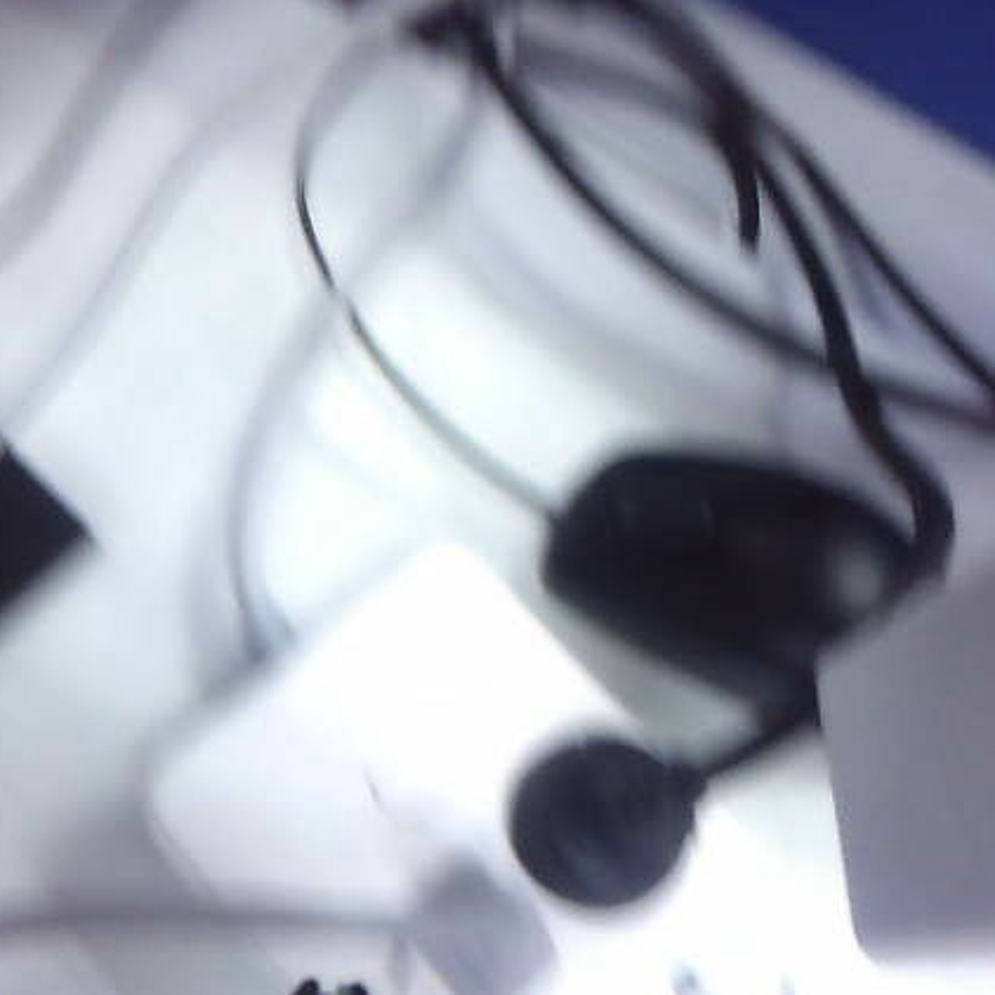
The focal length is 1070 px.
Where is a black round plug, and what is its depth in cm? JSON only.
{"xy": [602, 809], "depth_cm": 21.0}
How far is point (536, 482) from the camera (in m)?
0.29
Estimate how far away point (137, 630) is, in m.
0.25
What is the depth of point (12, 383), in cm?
27.6
